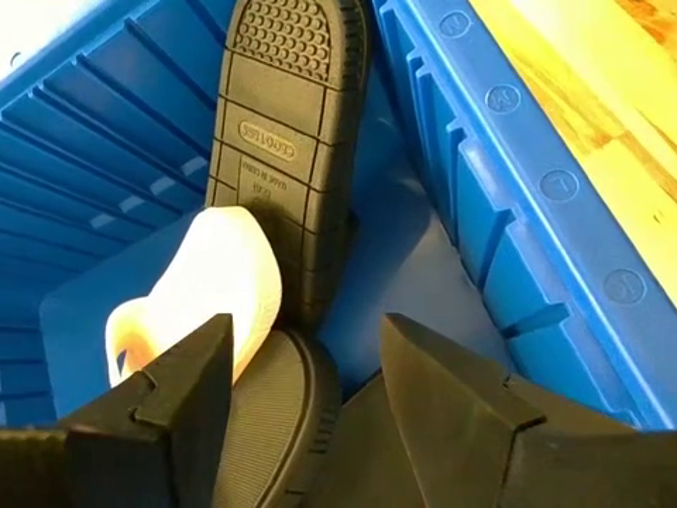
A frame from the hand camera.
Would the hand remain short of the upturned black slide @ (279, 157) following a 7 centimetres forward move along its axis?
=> yes
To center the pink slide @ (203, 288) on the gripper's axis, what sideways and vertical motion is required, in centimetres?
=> left by 5.4 centimetres / down by 5.5 centimetres
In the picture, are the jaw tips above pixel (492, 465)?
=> yes
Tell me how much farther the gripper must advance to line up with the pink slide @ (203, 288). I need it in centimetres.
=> approximately 15.4 centimetres
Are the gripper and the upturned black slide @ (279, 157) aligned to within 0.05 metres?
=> yes
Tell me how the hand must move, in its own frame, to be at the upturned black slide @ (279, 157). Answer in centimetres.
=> left by 0.8 centimetres / up by 2.4 centimetres / forward by 13.9 centimetres
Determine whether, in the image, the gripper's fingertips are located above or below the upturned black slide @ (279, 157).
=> below
